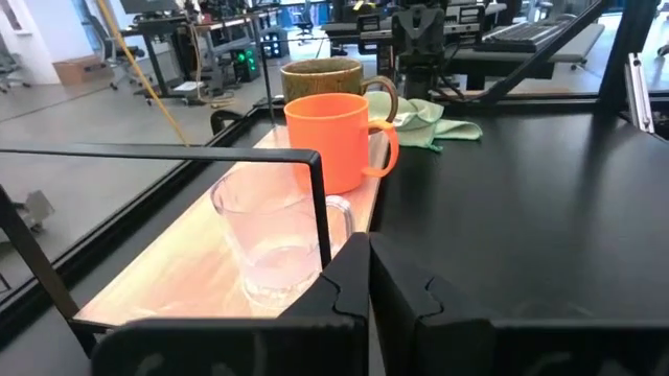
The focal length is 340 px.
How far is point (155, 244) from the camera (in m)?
0.317
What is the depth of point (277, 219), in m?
0.202
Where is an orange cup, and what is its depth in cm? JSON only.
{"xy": [330, 124], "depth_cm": 31.3}
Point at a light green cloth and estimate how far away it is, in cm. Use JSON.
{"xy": [421, 126], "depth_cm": 58.1}
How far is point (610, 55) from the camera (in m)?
0.609
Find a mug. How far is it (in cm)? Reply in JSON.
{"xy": [315, 76], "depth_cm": 37.3}
